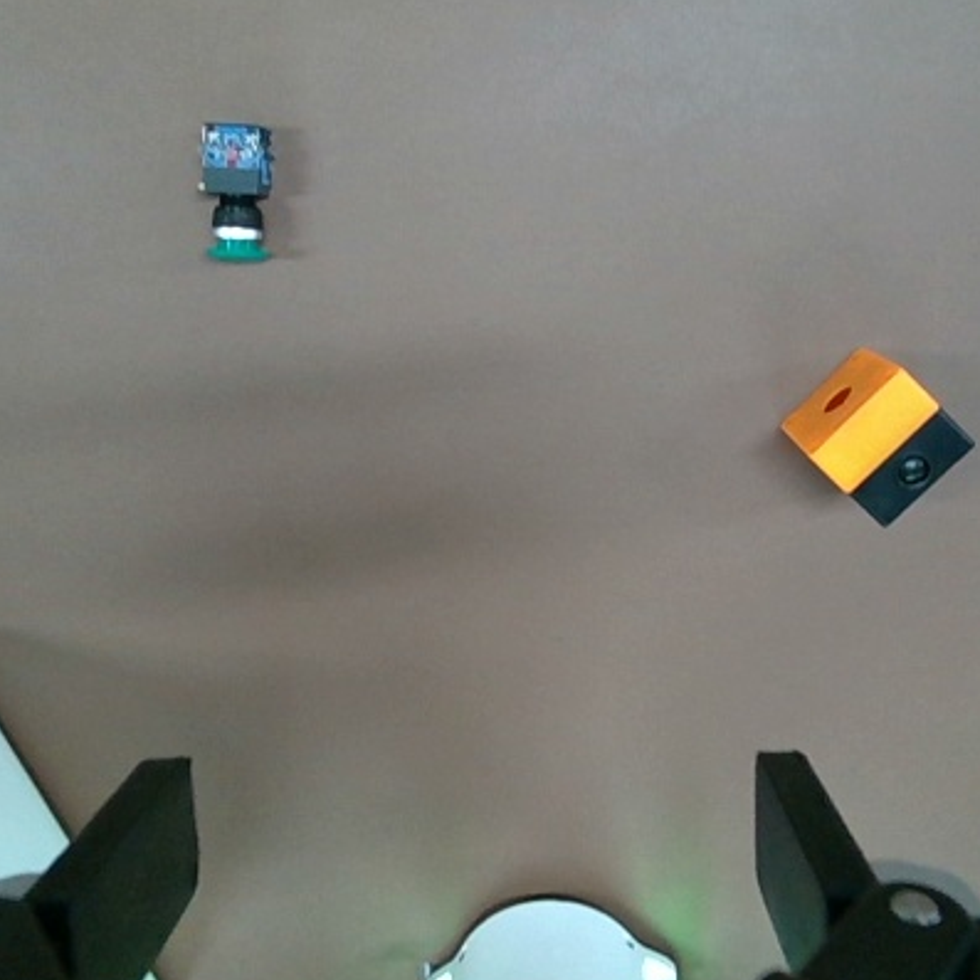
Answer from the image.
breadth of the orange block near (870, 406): 7cm
